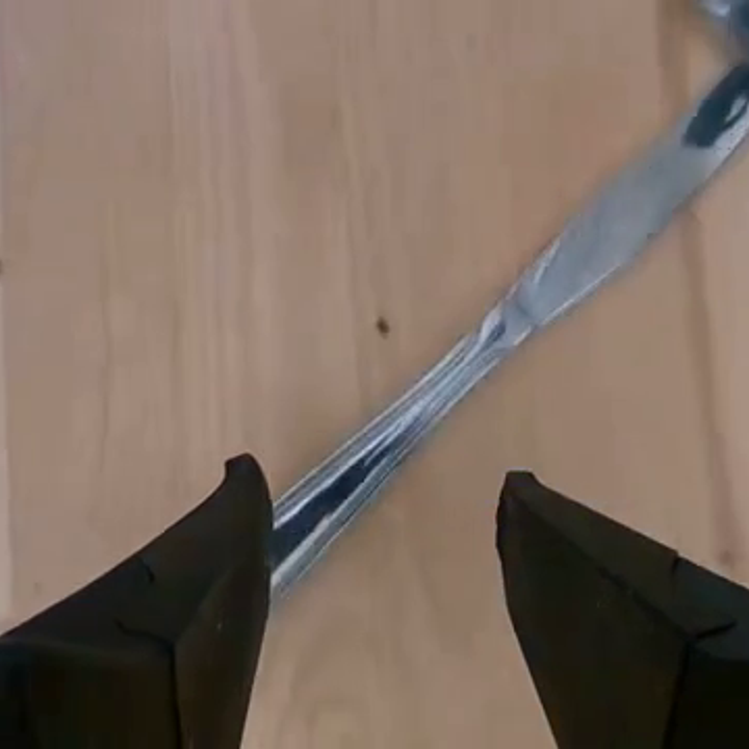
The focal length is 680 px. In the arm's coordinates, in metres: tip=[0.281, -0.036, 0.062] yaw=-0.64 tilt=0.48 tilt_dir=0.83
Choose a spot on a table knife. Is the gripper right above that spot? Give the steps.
Table knife: pixel (606, 238)
Going straight down, the gripper lands at: (361, 485)
Error right in the image ≈ 0.068 m
Error up in the image ≈ 0.068 m
Image right, in the arm's axes = (cos(yaw), sin(yaw)) = (cos(-0.64), sin(-0.64)) = (0.802, -0.597)
Image up, in the arm's axes = (-sin(yaw), cos(yaw)) = (0.597, 0.802)
Move = error right * image right + error up * image up = 0.068 * (0.802, -0.597) + 0.068 * (0.597, 0.802) = (0.095, 0.014) m
Target = tip + move = (0.281, -0.036) + (0.095, 0.014) = (0.376, -0.022) m
Distance to move = sqrt(0.095^2 + 0.014^2) = 0.096 m
Lined up (within 0.02 m)? 0.096 >= 0.02, so no
